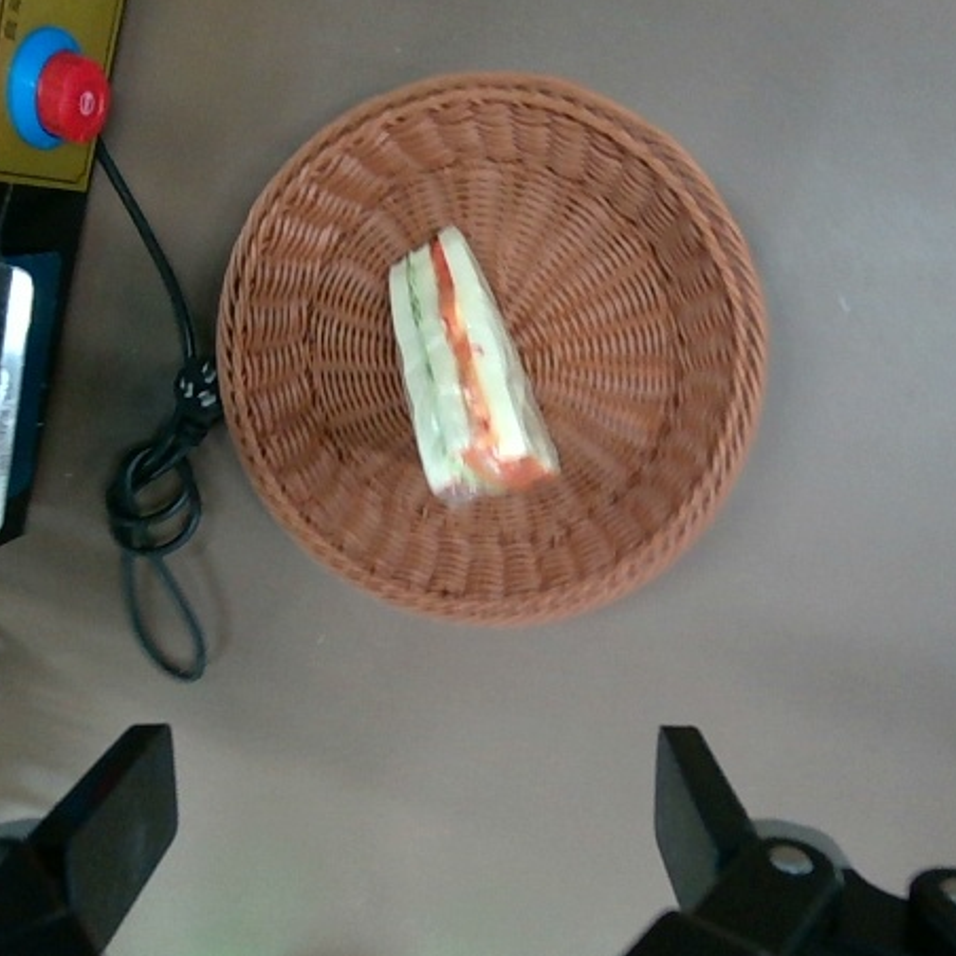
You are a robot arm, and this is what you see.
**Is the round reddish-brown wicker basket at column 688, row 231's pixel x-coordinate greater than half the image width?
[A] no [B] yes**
B

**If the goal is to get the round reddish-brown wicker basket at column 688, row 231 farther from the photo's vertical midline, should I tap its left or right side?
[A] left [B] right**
A

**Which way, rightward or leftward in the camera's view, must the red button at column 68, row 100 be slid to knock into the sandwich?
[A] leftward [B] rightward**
B

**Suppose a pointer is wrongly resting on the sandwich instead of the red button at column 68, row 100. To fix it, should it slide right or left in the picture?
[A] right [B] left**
B

